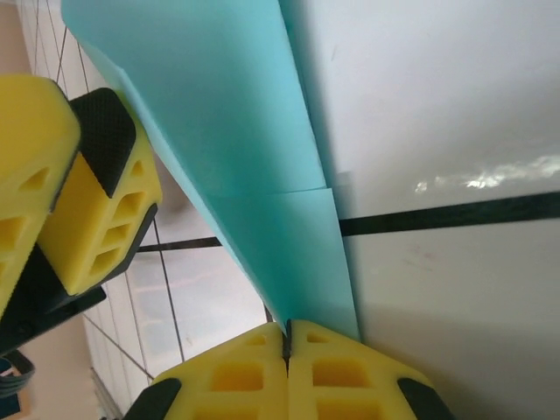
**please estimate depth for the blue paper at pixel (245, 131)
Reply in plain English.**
By my estimate, the blue paper at pixel (245, 131) is 8.6cm from the camera.

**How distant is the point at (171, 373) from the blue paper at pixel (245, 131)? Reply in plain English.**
The distance separating the blue paper at pixel (245, 131) and the point at (171, 373) is roughly 5.6cm.

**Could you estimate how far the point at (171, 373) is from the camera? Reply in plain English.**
Seen from the camera, the point at (171, 373) lies at a depth of 6.5cm.

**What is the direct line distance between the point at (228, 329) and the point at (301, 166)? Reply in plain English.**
The distance from the point at (228, 329) to the point at (301, 166) is 8.7cm.

